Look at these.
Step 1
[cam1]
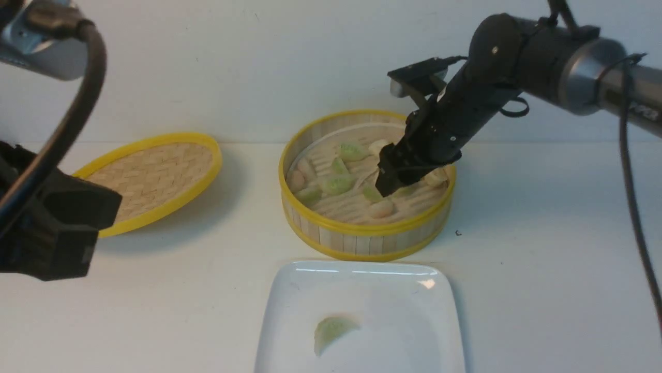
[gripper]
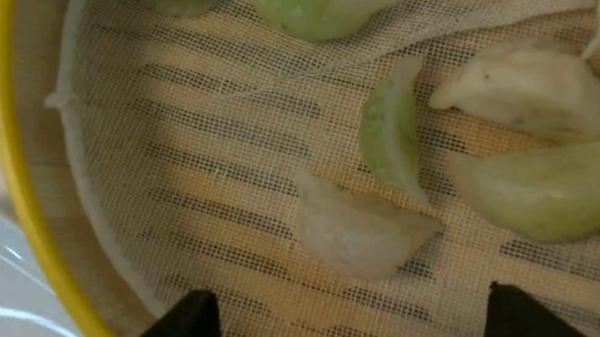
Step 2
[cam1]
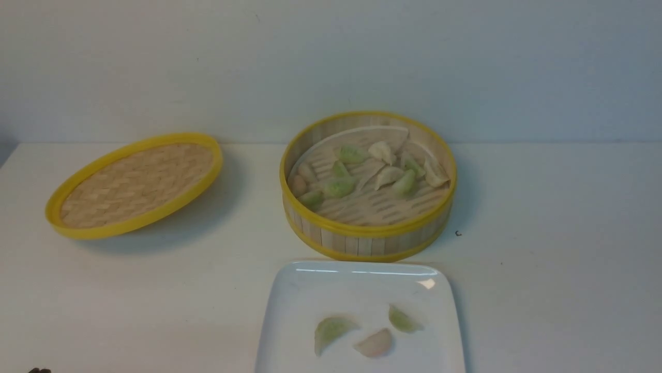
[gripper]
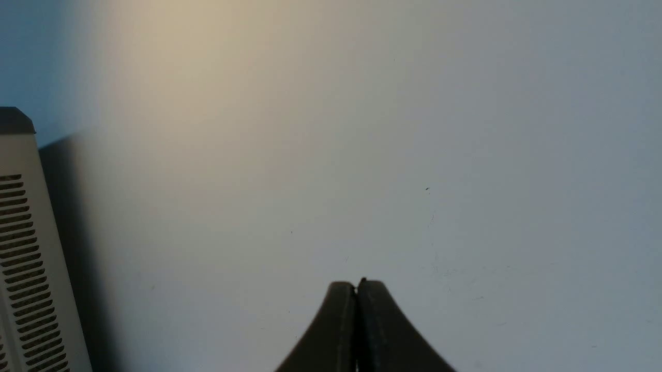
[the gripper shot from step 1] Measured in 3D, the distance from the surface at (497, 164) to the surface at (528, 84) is 27 mm.
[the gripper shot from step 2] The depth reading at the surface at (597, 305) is 249 mm.
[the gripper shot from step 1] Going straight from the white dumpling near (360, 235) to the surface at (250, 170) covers 46 mm.
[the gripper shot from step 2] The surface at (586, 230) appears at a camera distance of 246 mm.
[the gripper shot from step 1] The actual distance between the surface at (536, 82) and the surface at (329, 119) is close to 70 mm.
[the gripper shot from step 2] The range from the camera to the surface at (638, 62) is 227 mm.
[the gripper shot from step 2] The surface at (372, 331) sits 89 mm from the camera.
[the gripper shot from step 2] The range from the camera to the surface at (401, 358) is 79 mm.
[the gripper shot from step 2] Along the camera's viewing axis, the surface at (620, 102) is 233 mm out.
